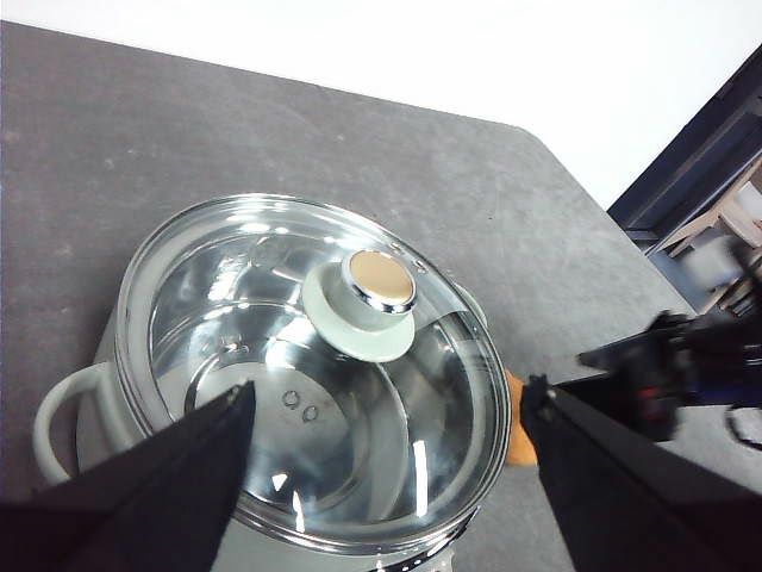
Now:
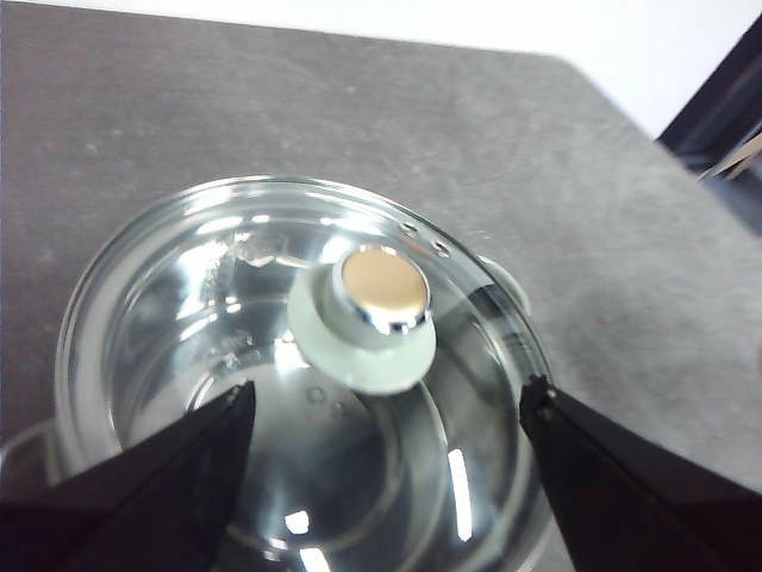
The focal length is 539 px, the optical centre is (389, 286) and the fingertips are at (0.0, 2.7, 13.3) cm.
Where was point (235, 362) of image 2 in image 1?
[236, 352]
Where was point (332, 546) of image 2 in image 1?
[308, 507]
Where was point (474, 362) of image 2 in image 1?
[437, 368]
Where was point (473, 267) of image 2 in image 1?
[443, 287]
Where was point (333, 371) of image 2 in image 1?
[335, 340]
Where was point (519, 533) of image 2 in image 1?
[463, 498]
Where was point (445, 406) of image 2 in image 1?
[407, 403]
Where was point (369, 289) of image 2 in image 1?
[369, 280]
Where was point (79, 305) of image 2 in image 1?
[133, 274]
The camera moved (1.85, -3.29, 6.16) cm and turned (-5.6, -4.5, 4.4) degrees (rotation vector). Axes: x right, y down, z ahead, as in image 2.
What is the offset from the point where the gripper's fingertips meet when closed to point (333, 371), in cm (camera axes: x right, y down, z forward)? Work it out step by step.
Same point in image 1: (335, 340)
Lens distortion: small
With the camera's turn undone = (335, 340) rotated by (5.6, 4.5, -4.4) degrees = (380, 289)
Shift in y = 289 - 371 = -82 px
Pixels from centre = 289 - 286 = 3 px
Depth = (focal length * move down - pixels from centre * move ahead) / shift = (539 * (-3.29) - 3 * 6.16) / (-82) = (-1773.31 - 18.48) / (-82) = -1791.79 / (-82) = 21.9 cm
Right of the camera = (x - centre x) * depth / focal length = (333 - 389) * 21.9 / 539 = -2.3 cm
Down from the camera = (y - centre y) * depth / focal length = (371 - 286) * 21.9 / 539 = 3.5 cm
Offset = (right, down, depth) - fingertips = (-2.3, 3.5, 21.9) - (0.0, 2.7, 13.3) = (-2.3, 0.8, 8.6) cm
Between the fingers? no
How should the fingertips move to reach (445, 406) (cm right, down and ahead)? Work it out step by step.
Same point in image 1: (407, 403)
Lens distortion: small
With the camera's turn undone = (407, 403) rotated by (5.6, 4.5, -4.4) degrees = (456, 346)
Shift in y = 346 - 406 = -60 px
Pixels from centre = 346 - 286 = 60 px
Depth = (focal length * move down - pixels from centre * move ahead) / shift = (539 * (-3.29) - 60 * 6.16) / (-60) = (-1773.31 - 369.6) / (-60) = -2142.91 / (-60) = 35.7 cm
Right of the camera = (x - centre x) * depth / focal length = (445 - 389) * 35.7 / 539 = 3.7 cm
Down from the camera = (y - centre y) * depth / focal length = (406 - 286) * 35.7 / 539 = 7.9 cm
Offset = (right, down, depth) - fingertips = (3.7, 7.9, 35.7) - (0.0, 2.7, 13.3) = (3.7, 5.2, 22.4) cm
Between the fingers? no
